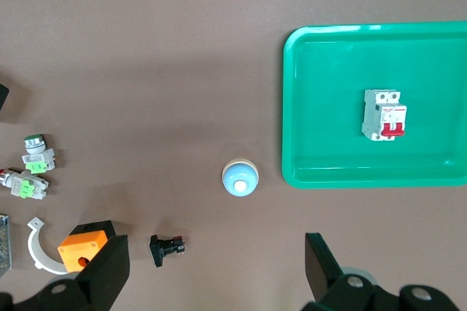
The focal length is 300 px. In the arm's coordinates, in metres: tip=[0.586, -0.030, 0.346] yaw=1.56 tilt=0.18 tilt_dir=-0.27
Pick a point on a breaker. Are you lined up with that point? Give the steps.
Breaker: at (385, 114)
Spot straight below the gripper: (236, 106)
Error right in the picture ~ 0.216 m
Error up in the picture ~ 0.001 m
Picture right, in the arm's axes = (cos(yaw), sin(yaw)) = (cos(1.56), sin(1.56)) = (0.011, 1.000)
Picture up, in the arm's axes = (-sin(yaw), cos(yaw)) = (-1.000, 0.011)
Move = error right * picture right + error up * picture up = 0.216 * (0.011, 1.000) + 0.001 * (-1.000, 0.011) = (0.001, 0.216) m
Goal = tip + move = (0.586, -0.030) + (0.001, 0.216) = (0.587, 0.186) m
Length of the move = sqrt(0.001**2 + 0.216**2) = 0.216 m
Lined up (within 0.02 m)? 0.216 >= 0.02, so no
